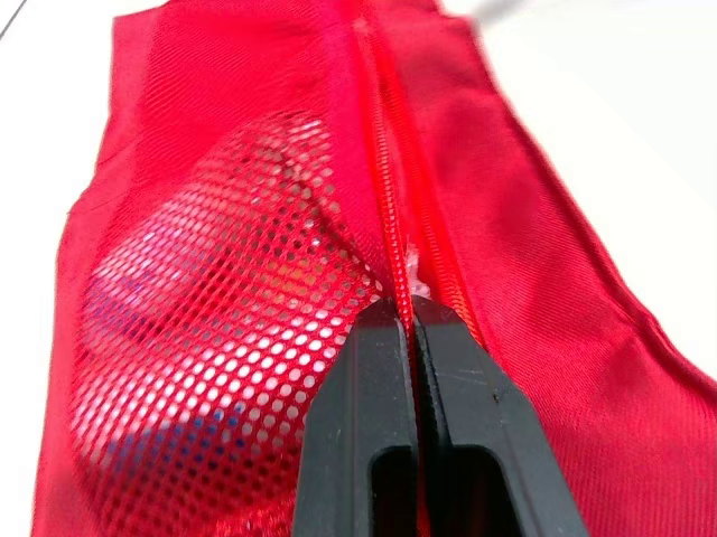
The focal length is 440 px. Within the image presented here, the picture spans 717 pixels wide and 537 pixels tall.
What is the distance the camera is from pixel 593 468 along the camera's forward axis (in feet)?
0.28

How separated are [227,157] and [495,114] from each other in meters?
0.08

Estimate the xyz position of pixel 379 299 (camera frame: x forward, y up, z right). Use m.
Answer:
(0.094, -0.006, 0.004)

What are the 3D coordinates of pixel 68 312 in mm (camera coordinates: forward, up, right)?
(144, -14, -97)

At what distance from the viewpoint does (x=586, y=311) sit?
101 mm

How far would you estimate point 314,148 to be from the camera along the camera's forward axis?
122 mm

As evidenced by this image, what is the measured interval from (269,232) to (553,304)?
0.07m

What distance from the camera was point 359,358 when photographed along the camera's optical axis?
69 mm

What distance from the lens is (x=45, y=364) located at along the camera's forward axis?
160mm

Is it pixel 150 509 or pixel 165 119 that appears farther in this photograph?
pixel 165 119

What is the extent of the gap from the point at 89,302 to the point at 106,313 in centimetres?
1.2

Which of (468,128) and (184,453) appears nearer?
(184,453)

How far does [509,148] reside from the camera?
0.13 m

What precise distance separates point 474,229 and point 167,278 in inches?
3.40

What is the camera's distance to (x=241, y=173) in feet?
0.42

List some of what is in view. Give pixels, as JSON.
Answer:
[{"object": "mesh pocket", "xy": [224, 323]}]

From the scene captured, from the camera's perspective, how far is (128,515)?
9.8 centimetres
